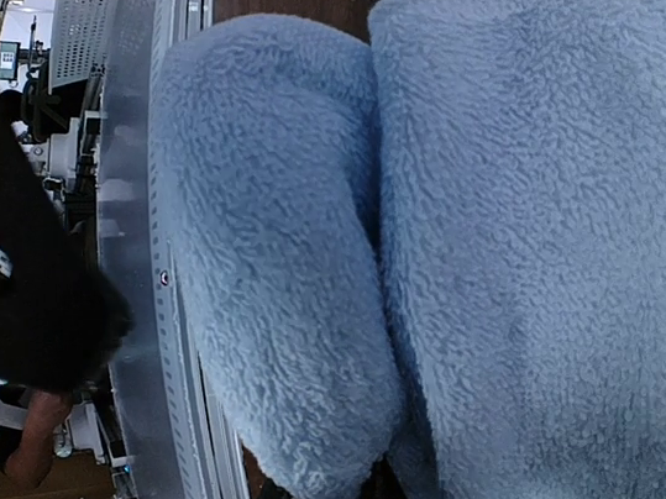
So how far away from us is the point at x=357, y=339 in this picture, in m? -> 0.07 m.
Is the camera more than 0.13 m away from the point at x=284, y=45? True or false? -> False.
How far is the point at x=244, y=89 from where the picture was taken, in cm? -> 7 cm.
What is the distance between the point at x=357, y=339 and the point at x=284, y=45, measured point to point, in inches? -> 2 in.
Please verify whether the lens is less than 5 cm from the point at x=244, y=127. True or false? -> False.
